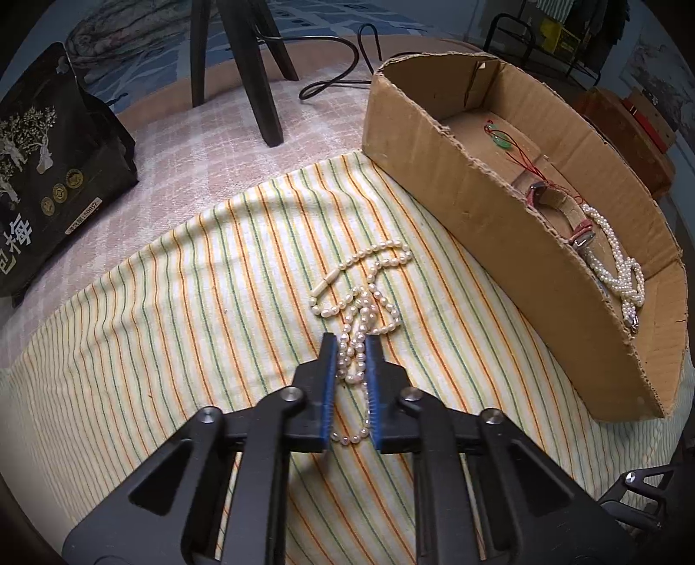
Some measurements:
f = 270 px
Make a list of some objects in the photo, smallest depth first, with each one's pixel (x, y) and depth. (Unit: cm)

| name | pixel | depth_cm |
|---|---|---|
| pearl necklace | [362, 304] | 12.8 |
| red cord necklace | [503, 139] | 17.7 |

